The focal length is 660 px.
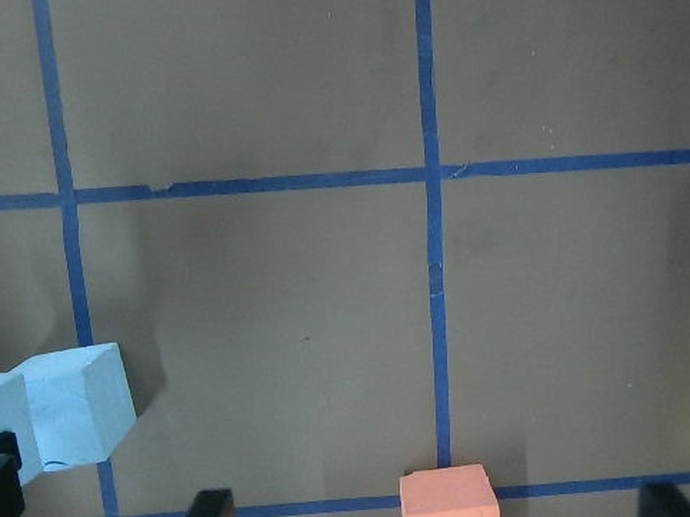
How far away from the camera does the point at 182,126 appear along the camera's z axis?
0.444 metres

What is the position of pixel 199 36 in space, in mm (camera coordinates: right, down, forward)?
(-93, -143, 433)

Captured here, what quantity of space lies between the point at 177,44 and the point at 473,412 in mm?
322

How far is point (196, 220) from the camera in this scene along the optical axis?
0.455 meters

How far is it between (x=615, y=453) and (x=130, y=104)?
420 millimetres

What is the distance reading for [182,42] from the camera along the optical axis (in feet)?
1.423

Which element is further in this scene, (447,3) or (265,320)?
(265,320)

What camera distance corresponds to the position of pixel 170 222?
456 millimetres

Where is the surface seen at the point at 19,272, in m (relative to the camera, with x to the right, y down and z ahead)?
(-0.221, 0.009, 0.464)

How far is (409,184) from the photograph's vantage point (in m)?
0.448

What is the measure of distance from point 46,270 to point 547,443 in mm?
374

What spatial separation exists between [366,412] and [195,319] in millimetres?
138

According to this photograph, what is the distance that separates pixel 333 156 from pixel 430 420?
20.1 centimetres

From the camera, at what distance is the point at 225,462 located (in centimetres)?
48.7

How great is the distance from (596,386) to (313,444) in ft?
0.687

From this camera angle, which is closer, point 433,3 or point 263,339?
point 433,3

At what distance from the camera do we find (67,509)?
1.627 ft

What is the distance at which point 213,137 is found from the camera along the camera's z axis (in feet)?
1.459

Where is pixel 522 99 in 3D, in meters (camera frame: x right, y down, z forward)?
(0.118, -0.106, 0.436)

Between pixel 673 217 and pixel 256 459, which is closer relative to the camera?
pixel 673 217

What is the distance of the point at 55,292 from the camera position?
1.529ft
